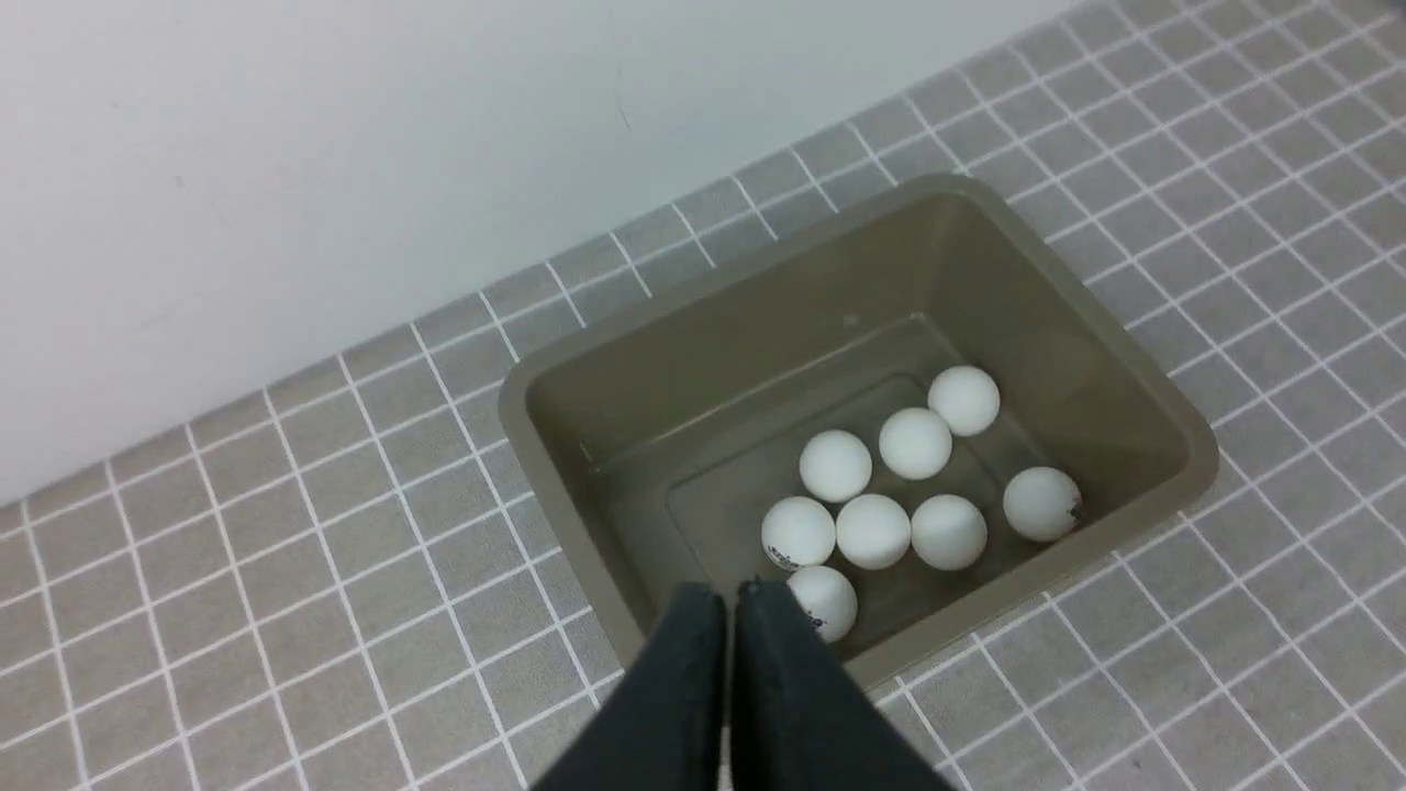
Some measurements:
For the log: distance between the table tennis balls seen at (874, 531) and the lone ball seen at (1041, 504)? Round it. ~4 inches
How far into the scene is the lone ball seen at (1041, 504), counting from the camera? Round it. ~21 inches
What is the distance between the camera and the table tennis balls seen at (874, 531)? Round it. ~20 inches
